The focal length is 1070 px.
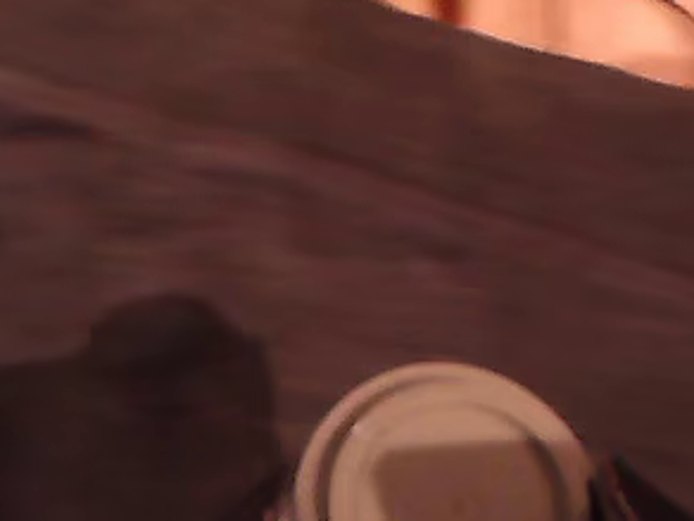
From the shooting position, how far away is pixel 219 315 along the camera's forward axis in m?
0.266

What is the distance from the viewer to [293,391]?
0.852 feet

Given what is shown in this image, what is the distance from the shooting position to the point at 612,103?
297 mm

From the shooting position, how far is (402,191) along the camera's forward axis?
0.280m

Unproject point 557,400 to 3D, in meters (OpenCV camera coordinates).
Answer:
(0.051, 0.034, 0.258)

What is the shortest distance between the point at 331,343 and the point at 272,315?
16 mm

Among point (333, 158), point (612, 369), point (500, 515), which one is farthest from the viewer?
point (333, 158)

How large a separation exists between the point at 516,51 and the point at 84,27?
12.1 cm

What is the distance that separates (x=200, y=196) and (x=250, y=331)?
0.128 feet

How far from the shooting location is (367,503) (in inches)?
4.28

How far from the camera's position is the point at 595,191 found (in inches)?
11.11

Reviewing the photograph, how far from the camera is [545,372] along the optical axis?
261 mm

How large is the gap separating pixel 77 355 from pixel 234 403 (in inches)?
1.56

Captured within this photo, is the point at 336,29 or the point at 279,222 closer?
the point at 279,222

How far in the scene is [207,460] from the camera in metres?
0.252

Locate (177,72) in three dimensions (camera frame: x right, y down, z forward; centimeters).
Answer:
(-4.6, -5.1, 29.3)

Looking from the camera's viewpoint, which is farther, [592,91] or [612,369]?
[592,91]

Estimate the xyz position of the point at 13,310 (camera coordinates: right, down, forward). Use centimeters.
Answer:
(-8.1, 1.2, 26.7)

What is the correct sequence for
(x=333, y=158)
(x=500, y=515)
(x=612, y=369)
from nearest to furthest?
(x=500, y=515)
(x=612, y=369)
(x=333, y=158)

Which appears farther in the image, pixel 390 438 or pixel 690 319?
pixel 690 319

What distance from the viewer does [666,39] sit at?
1.232 metres

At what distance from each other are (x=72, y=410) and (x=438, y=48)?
0.458 feet

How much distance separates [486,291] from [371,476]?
16.3cm
